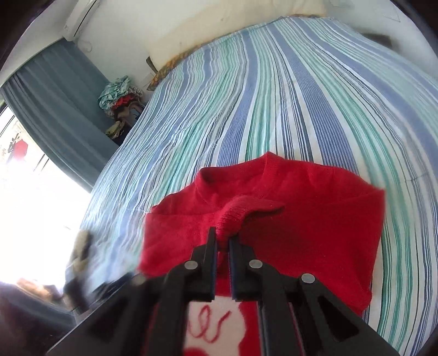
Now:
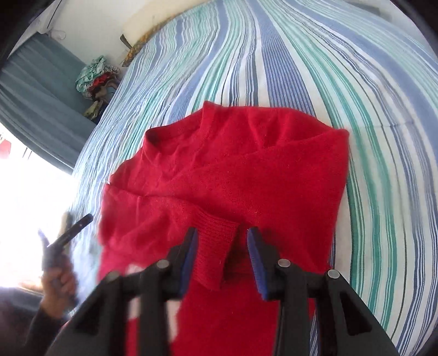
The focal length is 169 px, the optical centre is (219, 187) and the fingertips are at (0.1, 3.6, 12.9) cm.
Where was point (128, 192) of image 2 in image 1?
[178, 226]
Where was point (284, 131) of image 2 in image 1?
[342, 188]
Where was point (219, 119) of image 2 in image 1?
[282, 171]
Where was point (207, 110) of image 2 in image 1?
[270, 161]
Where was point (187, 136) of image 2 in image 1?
[245, 182]
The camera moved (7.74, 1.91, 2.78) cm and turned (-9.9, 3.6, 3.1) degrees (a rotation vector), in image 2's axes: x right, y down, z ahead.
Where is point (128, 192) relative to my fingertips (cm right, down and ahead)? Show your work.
Same point in image 1: (178, 226)
Lens distortion: too large to triangulate
Depth by eye ~ 26.6 cm
Right of the camera ~ -16.0 cm
Down from the camera ~ 0.7 cm
Offset = (right, down, depth) - fingertips = (-16.0, 0.7, 26.6) - (0.1, 3.6, 12.9) = (-16.1, -2.9, 13.7) cm
Would closing now pinch that exact spot? no
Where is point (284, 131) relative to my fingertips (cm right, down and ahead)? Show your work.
Same point in image 1: (342, 188)
Lens distortion: too large to triangulate
Depth by eye ~ 15.0 cm
Right of the camera ~ 6.4 cm
Down from the camera ~ -5.6 cm
Offset = (right, down, depth) - fingertips = (6.4, -5.6, 15.0) - (0.1, 3.6, 12.9) = (6.3, -9.2, 2.1) cm
Would closing now pinch that exact spot? no
